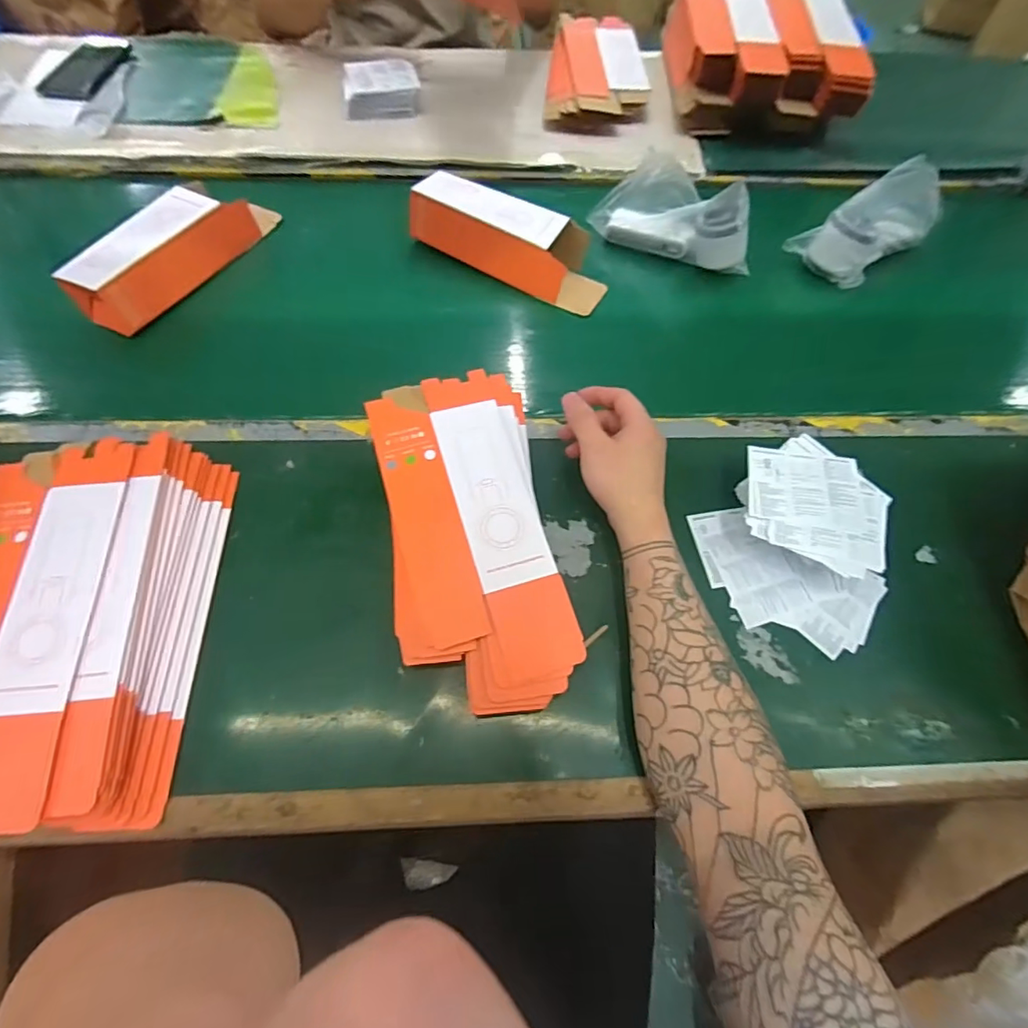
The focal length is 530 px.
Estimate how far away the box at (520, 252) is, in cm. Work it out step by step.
Endpoints: (409, 196), (607, 287)
Actual size: about 25.6 cm
Size in the image = sqrt((607 - 409)^2 + (287 - 196)^2) = 218 px
Distance from the camera = focal length * actual size / size in the image = 530 * 25.6 / 218 = 62.2 cm
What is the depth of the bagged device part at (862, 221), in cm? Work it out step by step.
Endpoints: (803, 263), (938, 171)
Actual size: about 20.2 cm
Size in the image = sqrt((938 - 803)^2 + (263 - 171)^2) = 163 px
Distance from the camera = focal length * actual size / size in the image = 530 * 20.2 / 163 = 65.7 cm
